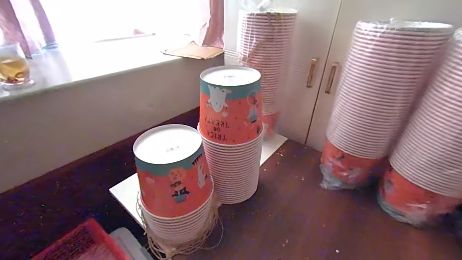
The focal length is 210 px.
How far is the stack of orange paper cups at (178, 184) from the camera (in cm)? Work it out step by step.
Endpoints: (167, 124), (183, 243)
Physical span ≈ 26.1 cm
Span in the image = sqrt((183 - 167)^2 + (243 - 124)^2) = 120 px
Depth = focal length * physical span / span in the image = 210 * 26.1 / 120 = 45.7 cm
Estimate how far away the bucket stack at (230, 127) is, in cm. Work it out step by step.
Endpoints: (226, 65), (236, 203)
Physical span ≈ 36.1 cm
Span in the image = sqrt((236 - 226)^2 + (203 - 65)^2) = 138 px
Depth = focal length * physical span / span in the image = 210 * 36.1 / 138 = 54.9 cm
